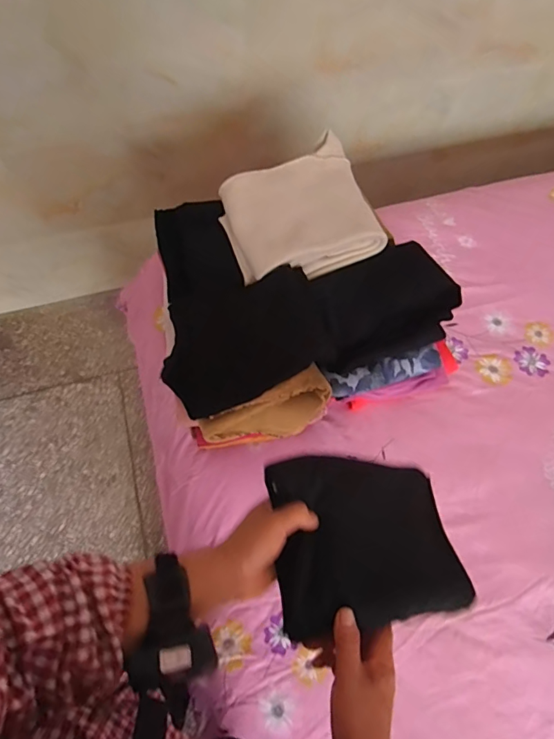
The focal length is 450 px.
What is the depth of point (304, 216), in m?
0.756
